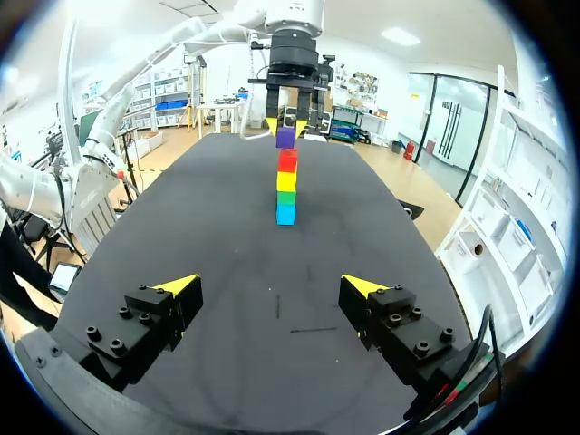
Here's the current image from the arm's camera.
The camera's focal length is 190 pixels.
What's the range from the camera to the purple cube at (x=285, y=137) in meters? 0.30 m.
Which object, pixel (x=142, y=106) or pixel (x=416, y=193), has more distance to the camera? Pixel (x=142, y=106).
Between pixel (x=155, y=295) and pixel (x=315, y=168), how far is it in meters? 0.55 m.
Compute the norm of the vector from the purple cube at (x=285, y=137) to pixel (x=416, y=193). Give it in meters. 2.73 m.
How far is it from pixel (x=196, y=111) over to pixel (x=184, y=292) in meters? 4.94 m.
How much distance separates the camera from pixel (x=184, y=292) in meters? 0.08 m.
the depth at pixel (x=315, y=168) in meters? 0.56 m.
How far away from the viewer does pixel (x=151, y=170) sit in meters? 2.22 m.
